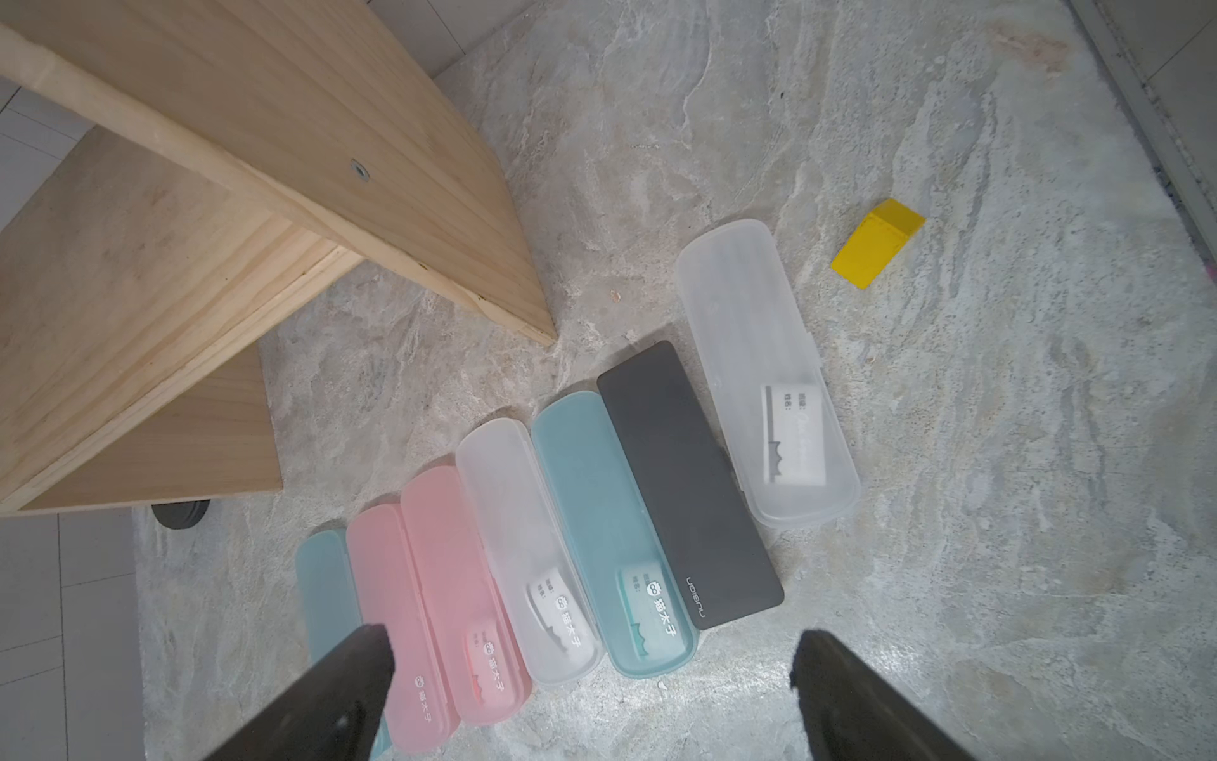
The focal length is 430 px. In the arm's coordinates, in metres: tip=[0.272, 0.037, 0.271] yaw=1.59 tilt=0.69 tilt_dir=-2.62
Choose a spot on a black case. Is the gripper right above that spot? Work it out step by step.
Black case: pixel (712, 543)
Where the gripper would land: (711, 518)
Error right in the picture ≈ 0.000 m
Error up in the picture ≈ -0.017 m
Picture right, in the arm's axes = (cos(yaw), sin(yaw)) = (cos(1.59), sin(1.59)) = (-0.019, 1.000)
Picture up, in the arm's axes = (-sin(yaw), cos(yaw)) = (-1.000, -0.019)
Move = error right × picture right + error up × picture up = 0.000 × (-0.019, 1.000) + (-0.017) × (-1.000, -0.019) = (0.017, 0.000) m
Target = tip + move = (0.272, 0.037) + (0.017, 0.000) = (0.289, 0.037) m
Distance to move = √(0.017² + 0.000²) = 0.017 m
Lined up (within 0.02 m)? 0.017 < 0.02, so yes
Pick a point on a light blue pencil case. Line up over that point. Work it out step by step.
Light blue pencil case: pixel (648, 635)
Where the gripper would land: (711, 518)
Error right in the picture ≈ -0.051 m
Error up in the picture ≈ -0.087 m
Picture right, in the arm's axes = (cos(yaw), sin(yaw)) = (cos(1.59), sin(1.59)) = (-0.019, 1.000)
Picture up, in the arm's axes = (-sin(yaw), cos(yaw)) = (-1.000, -0.019)
Move = error right × picture right + error up × picture up = -0.051 × (-0.019, 1.000) + (-0.087) × (-1.000, -0.019) = (0.088, -0.049) m
Target = tip + move = (0.272, 0.037) + (0.088, -0.049) = (0.360, -0.012) m
Distance to move = √(0.088² + (-0.049)²) = 0.101 m
Lined up already (within 0.02 m)? 0.101 ≥ 0.02, so no
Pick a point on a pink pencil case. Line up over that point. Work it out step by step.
Pink pencil case: pixel (475, 640)
Where the gripper would land: (711, 518)
Error right in the picture ≈ -0.221 m
Error up in the picture ≈ -0.120 m
Picture right, in the arm's axes = (cos(yaw), sin(yaw)) = (cos(1.59), sin(1.59)) = (-0.019, 1.000)
Picture up, in the arm's axes = (-sin(yaw), cos(yaw)) = (-1.000, -0.019)
Move = error right × picture right + error up × picture up = -0.221 × (-0.019, 1.000) + (-0.120) × (-1.000, -0.019) = (0.124, -0.219) m
Target = tip + move = (0.272, 0.037) + (0.124, -0.219) = (0.396, -0.182) m
Distance to move = √(0.124² + (-0.219)²) = 0.252 m
Lined up already (within 0.02 m)? 0.252 ≥ 0.02, so no
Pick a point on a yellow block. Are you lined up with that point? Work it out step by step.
Yellow block: pixel (889, 226)
Where the gripper would land: (711, 518)
Error right in the picture ≈ 0.122 m
Error up in the picture ≈ 0.186 m
Picture right, in the arm's axes = (cos(yaw), sin(yaw)) = (cos(1.59), sin(1.59)) = (-0.019, 1.000)
Picture up, in the arm's axes = (-sin(yaw), cos(yaw)) = (-1.000, -0.019)
Move = error right × picture right + error up × picture up = 0.122 × (-0.019, 1.000) + 0.186 × (-1.000, -0.019) = (-0.188, 0.118) m
Target = tip + move = (0.272, 0.037) + (-0.188, 0.118) = (0.084, 0.155) m
Distance to move = √((-0.188)² + 0.118²) = 0.222 m
Lined up (within 0.02 m)? 0.222 ≥ 0.02, so no
